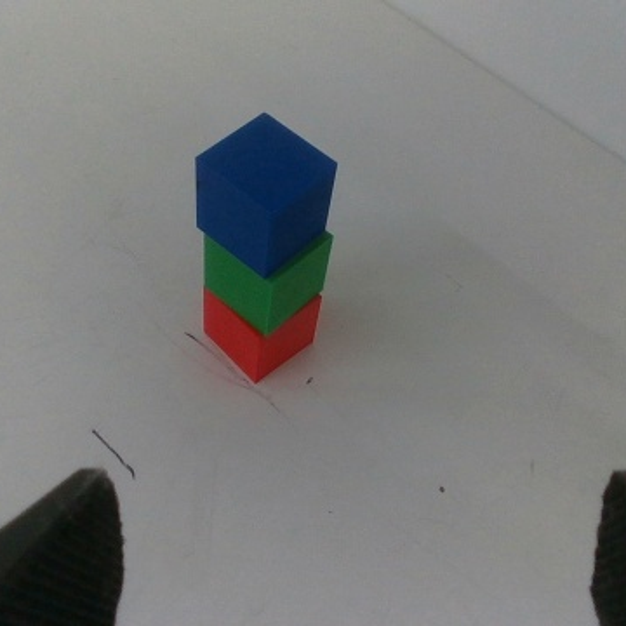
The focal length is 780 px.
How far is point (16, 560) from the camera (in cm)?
8.6
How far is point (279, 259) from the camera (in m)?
0.398
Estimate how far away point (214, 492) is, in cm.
43.7
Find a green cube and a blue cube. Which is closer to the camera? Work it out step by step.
Green cube: pixel (265, 301), depth ≈ 41.9 cm
Blue cube: pixel (265, 173), depth ≈ 37.4 cm
Depths: 37.4 < 41.9
Closer to the camera: blue cube
